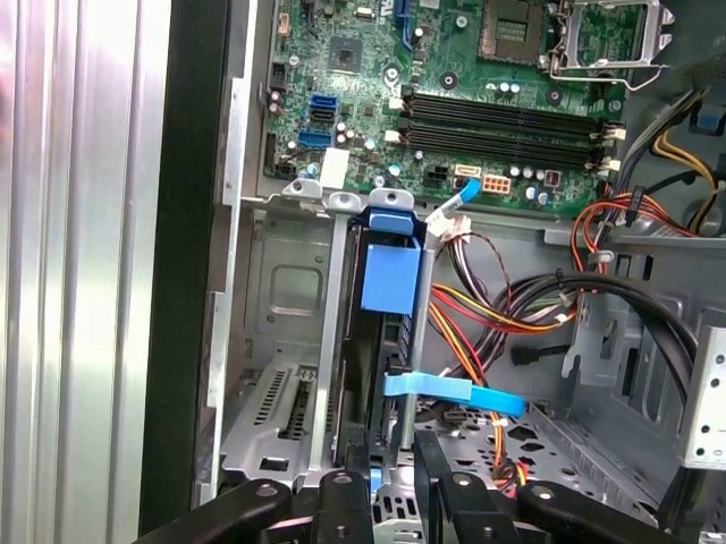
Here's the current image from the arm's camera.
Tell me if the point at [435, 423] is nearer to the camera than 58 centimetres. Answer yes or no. yes
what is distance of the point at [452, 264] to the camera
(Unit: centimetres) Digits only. 32.4
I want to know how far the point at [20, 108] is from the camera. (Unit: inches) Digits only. 12.2
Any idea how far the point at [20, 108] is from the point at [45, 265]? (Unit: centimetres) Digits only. 11.1
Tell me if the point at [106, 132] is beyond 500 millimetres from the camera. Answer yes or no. no
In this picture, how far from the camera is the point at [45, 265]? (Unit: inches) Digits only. 12.8
